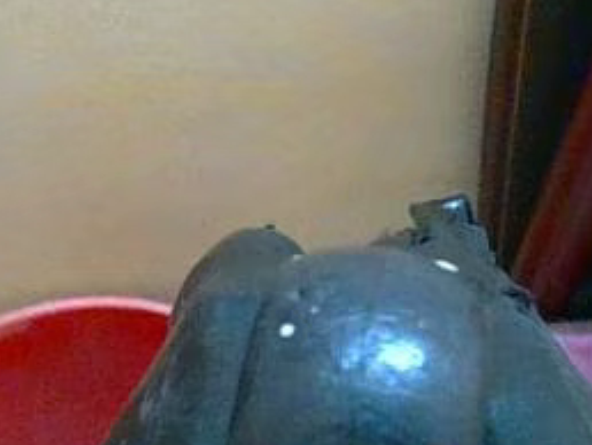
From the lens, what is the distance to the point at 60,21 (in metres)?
0.583

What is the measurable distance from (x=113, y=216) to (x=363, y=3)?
0.239m

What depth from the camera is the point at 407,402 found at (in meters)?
0.059

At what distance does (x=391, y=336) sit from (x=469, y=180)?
696 millimetres

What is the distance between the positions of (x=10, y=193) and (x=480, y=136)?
348mm

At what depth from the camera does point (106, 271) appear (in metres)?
0.731

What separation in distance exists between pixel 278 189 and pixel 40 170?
0.174 m

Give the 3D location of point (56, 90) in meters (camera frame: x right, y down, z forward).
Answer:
(-0.156, -0.087, 0.616)

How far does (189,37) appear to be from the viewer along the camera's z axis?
23.94 inches

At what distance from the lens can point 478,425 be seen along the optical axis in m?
0.062

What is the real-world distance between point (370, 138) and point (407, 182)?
0.057 meters

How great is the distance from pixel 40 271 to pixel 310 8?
0.290 meters

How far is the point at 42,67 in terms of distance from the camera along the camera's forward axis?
602mm

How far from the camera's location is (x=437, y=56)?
0.658 metres

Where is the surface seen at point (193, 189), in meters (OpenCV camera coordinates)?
(-0.074, -0.025, 0.692)

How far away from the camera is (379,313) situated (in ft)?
0.204

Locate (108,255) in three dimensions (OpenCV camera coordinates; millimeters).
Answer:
(-142, 25, 720)

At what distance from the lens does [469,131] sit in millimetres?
710
